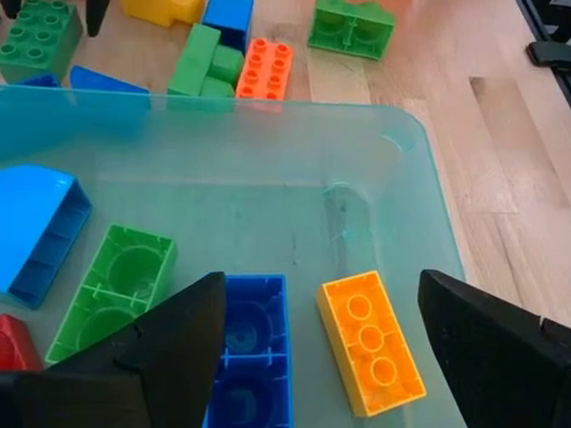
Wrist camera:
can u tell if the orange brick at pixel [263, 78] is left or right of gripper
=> I'm going with left.
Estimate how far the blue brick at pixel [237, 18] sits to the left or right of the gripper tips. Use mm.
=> Just about 44 millimetres left.
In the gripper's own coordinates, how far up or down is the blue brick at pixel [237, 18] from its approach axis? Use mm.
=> Shift 93 millimetres up.
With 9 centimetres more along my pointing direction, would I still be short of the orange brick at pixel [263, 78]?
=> Yes.
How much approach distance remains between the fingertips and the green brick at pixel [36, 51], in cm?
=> About 16.7 centimetres along the axis.
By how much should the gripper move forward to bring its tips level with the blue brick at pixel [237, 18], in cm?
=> I'd say 20.6 centimetres.
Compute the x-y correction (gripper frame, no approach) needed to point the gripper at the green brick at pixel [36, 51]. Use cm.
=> Move 16.7 centimetres left and 7.0 centimetres up.
